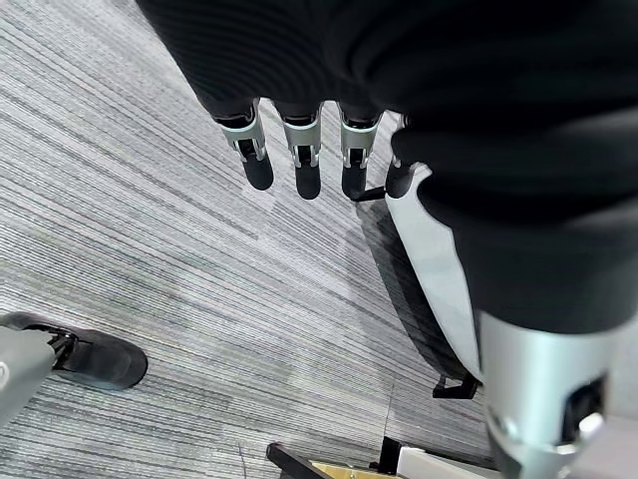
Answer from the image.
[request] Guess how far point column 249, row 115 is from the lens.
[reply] 0.129 metres
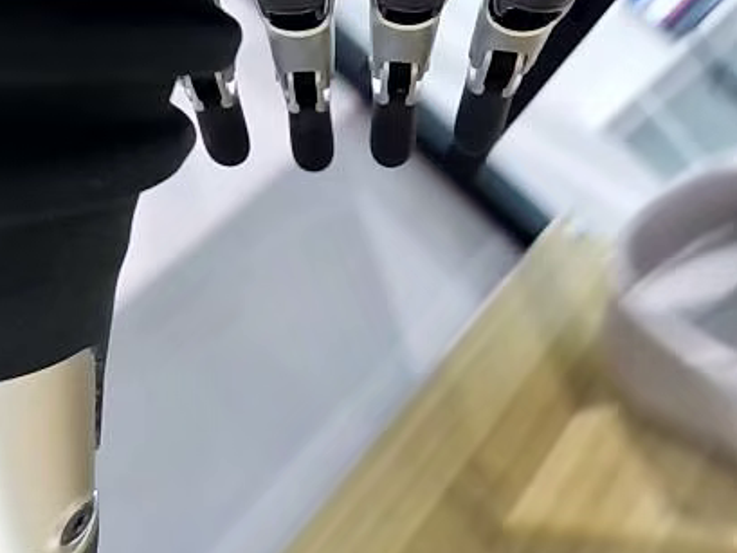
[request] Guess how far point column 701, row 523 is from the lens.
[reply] 0.205 metres
